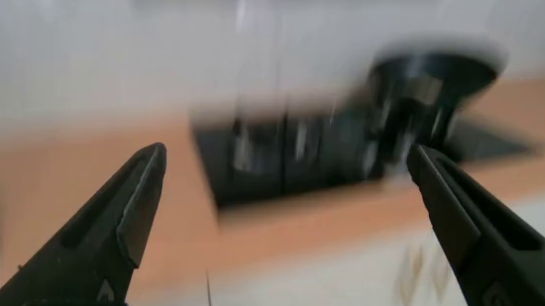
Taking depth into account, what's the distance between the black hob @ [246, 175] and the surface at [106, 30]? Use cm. Approx. 50.4 cm.
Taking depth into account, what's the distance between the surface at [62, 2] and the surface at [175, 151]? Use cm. Approx. 43.6 cm.
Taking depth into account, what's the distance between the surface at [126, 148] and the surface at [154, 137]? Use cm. Approx. 5.5 cm.
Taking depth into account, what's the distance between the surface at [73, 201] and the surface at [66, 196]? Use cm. Approx. 1.8 cm.
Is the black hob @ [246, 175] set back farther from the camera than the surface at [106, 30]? No.
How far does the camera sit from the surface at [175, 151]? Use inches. Approx. 21.2 in.
